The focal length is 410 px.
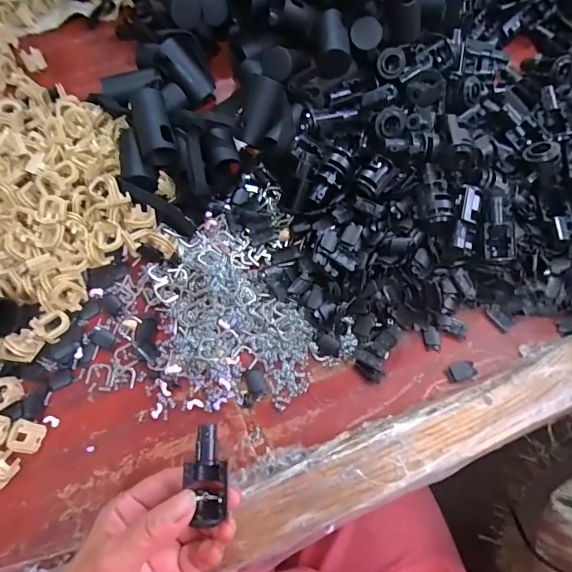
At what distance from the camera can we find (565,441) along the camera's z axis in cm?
37.5

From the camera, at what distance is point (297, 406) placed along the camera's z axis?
12.55 inches

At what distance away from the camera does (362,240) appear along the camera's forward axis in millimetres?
344

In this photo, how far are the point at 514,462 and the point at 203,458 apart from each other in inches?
12.53

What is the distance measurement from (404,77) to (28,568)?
504 millimetres

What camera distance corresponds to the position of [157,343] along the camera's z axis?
33.5 centimetres

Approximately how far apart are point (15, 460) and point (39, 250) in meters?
0.163

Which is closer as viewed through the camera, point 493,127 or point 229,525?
point 229,525

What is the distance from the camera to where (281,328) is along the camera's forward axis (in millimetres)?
334

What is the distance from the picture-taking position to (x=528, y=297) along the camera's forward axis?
0.342m

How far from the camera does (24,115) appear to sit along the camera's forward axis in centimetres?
39.5

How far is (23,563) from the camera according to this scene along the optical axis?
0.919 ft

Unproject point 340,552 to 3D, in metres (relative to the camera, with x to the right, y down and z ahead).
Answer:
(0.050, 0.245, 0.379)

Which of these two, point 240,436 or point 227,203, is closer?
point 240,436

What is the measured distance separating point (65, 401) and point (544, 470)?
0.419 meters

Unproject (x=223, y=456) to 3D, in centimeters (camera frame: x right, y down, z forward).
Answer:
(-4.7, 12.7, 30.4)

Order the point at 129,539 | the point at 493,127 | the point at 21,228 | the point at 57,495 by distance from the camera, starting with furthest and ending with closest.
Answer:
the point at 493,127 → the point at 21,228 → the point at 57,495 → the point at 129,539

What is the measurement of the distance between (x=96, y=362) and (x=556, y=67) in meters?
0.502

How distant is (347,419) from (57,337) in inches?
9.40

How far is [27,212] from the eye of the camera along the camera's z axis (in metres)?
0.346

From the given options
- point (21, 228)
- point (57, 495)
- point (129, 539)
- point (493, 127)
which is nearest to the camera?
point (129, 539)

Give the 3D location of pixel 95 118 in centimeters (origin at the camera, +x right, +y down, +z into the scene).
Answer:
(-18.4, -16.1, 39.1)

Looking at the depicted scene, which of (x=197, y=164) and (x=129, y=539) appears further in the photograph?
(x=197, y=164)
